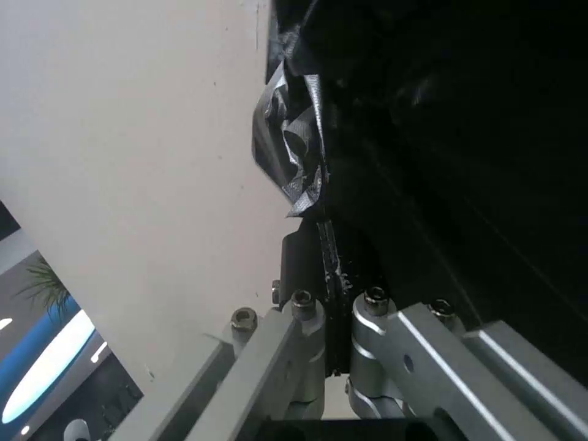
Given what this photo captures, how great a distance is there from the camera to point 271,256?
15.73 inches

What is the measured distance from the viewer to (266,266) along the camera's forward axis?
419 mm
